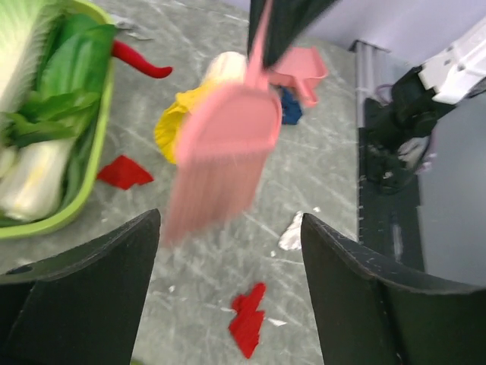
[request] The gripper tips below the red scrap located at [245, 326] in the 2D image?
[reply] No.
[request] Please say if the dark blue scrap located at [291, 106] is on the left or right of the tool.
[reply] I'd say right.
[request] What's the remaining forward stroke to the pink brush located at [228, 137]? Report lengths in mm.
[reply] Still 70 mm.
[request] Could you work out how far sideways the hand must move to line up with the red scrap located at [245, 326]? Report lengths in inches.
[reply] Should be 0.4 in right.
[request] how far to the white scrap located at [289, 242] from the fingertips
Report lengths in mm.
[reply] My estimate: 284 mm.
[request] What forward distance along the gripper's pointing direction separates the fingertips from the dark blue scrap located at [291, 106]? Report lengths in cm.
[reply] About 36.3 cm, forward only.
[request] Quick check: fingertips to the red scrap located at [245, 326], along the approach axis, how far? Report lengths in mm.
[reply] 15 mm in the pointing direction.
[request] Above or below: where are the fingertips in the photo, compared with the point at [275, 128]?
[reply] In the photo, the fingertips are below the point at [275, 128].
